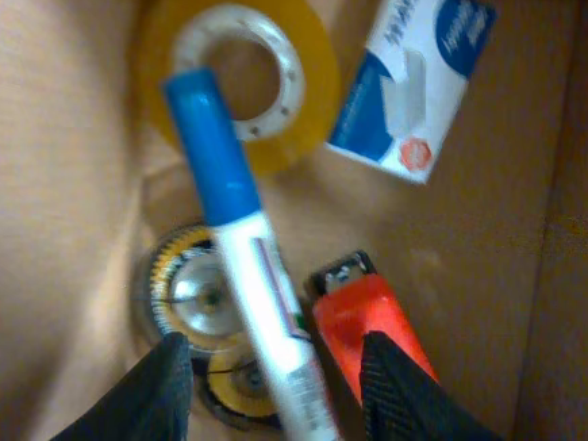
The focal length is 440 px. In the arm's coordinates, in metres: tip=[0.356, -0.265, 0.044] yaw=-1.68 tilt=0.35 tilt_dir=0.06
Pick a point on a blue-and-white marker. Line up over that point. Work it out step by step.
Blue-and-white marker: pixel (260, 284)
Going straight down, the gripper lands at: (281, 320)
Gap right in the picture ≈ -0.005 m
Gap up in the picture ≈ 0.010 m
Picture right, in the arm's axes = (cos(yaw), sin(yaw)) = (cos(-1.68), sin(-1.68)) = (-0.109, -0.994)
Picture up, in the arm's axes = (-sin(yaw), cos(yaw)) = (0.994, -0.109)
Move = gap right × picture right + gap up × picture up = -0.005 × (-0.109, -0.994) + 0.010 × (0.994, -0.109) = (0.010, 0.004) m
Target = tip + move = (0.356, -0.265) + (0.010, 0.004) = (0.366, -0.261) m
Distance to move = √(0.010² + 0.004²) = 0.011 m
Lined up to begin with (within 0.02 m)? 0.011 < 0.02, so yes
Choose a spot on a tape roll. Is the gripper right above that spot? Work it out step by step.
Tape roll: pixel (227, 3)
Going straight down, the gripper lands at: (281, 320)
Gap right in the picture ≈ -0.016 m
Gap up in the picture ≈ 0.084 m
Picture right, in the arm's axes = (cos(yaw), sin(yaw)) = (cos(-1.68), sin(-1.68)) = (-0.109, -0.994)
Picture up, in the arm's axes = (-sin(yaw), cos(yaw)) = (0.994, -0.109)
Move = gap right × picture right + gap up × picture up = -0.016 × (-0.109, -0.994) + 0.084 × (0.994, -0.109) = (0.085, 0.007) m
Target = tip + move = (0.356, -0.265) + (0.085, 0.007) = (0.441, -0.258) m
Distance to move = √(0.085² + 0.007²) = 0.085 m
Lined up (within 0.02 m)? 0.085 ≥ 0.02, so no
